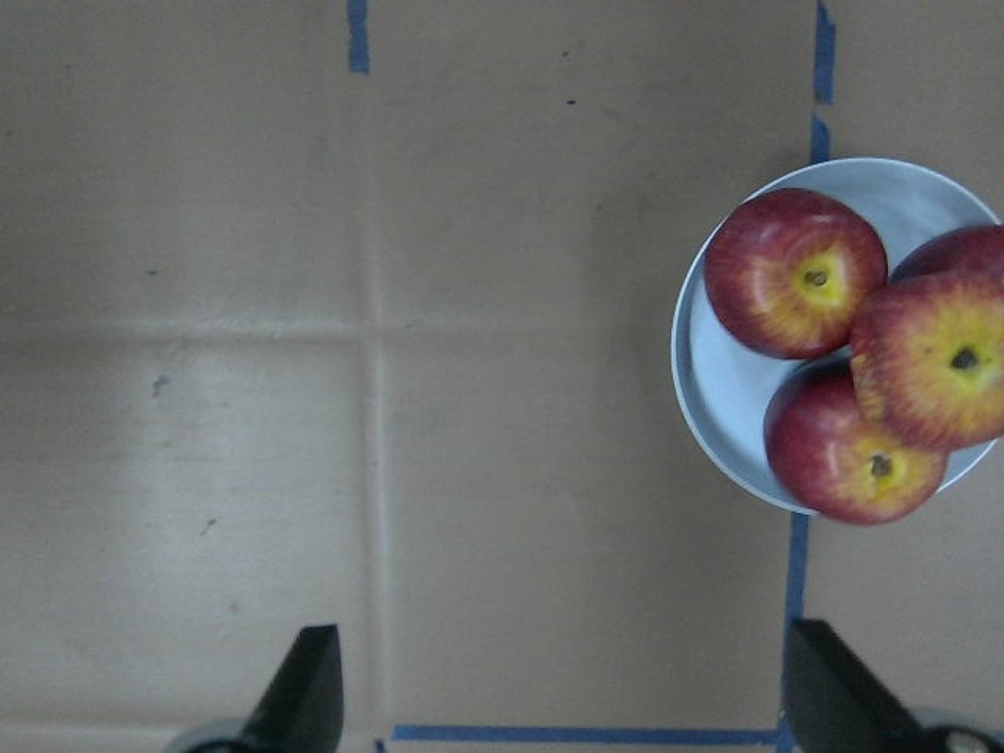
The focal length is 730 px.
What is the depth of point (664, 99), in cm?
37.0
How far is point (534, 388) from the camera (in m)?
0.394
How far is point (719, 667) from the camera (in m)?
0.414
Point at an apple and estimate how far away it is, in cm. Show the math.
Pixel: (793, 262)
Edges: (743, 344), (837, 201)
Size in the image = √((837 - 743)² + (344 - 201)²) = 171 px
Real size ≈ 7.2 cm
Distance from the camera = focal length · real size / size in the image = 730 · 7.2 / 171 = 30.7 cm
